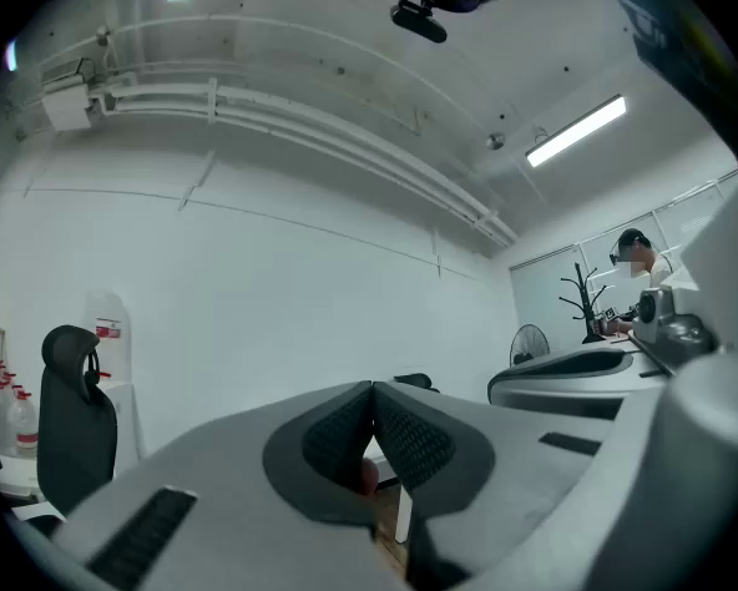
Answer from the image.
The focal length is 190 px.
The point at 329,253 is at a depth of 1.5 m.
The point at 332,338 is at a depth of 1.4 m.
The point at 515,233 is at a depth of 2.3 m.
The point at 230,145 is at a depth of 1.3 m.
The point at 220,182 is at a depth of 1.2 m.
